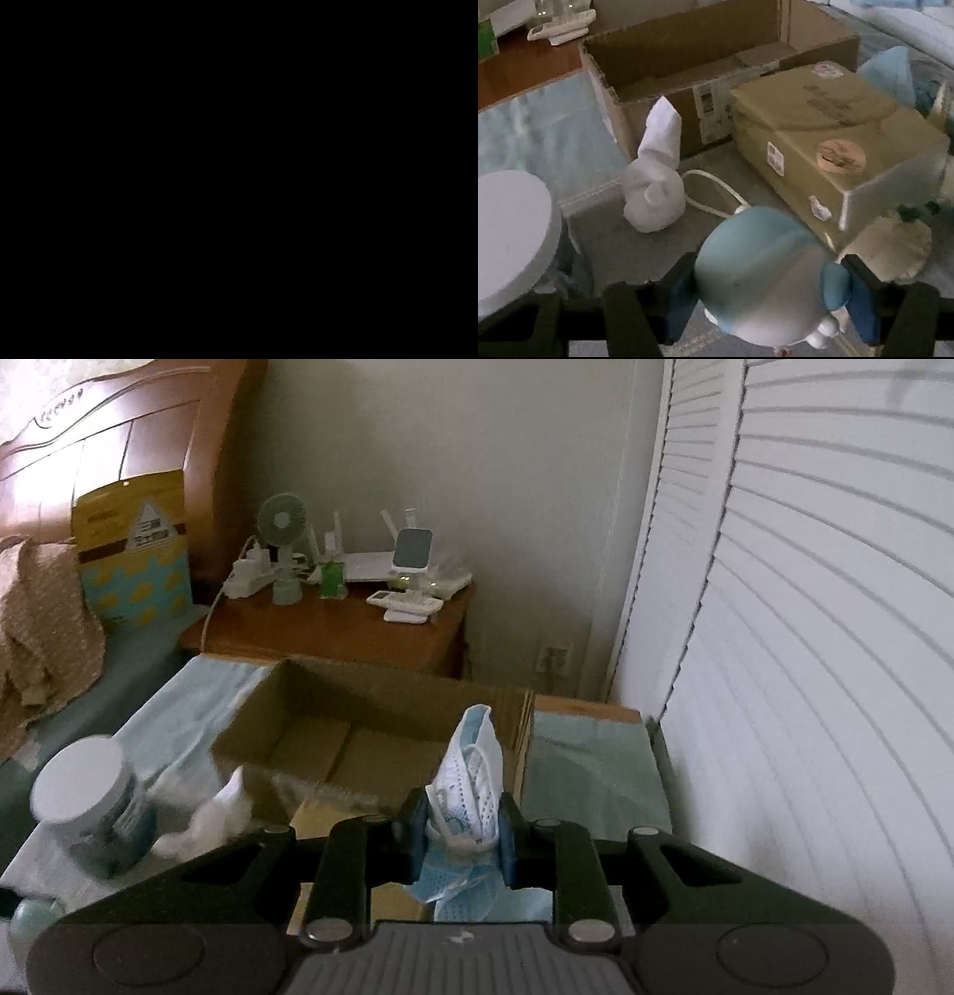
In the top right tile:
Does the white plush bunny near <656, 184> fit in 0.09 meters of space side to side? Return JSON.
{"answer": true}
What distance is there between the white plush bunny near <656, 184> and the closed tan parcel box near <833, 144>? Report lengths in metres. Roughly is fine. Return JSON.
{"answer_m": 0.11}
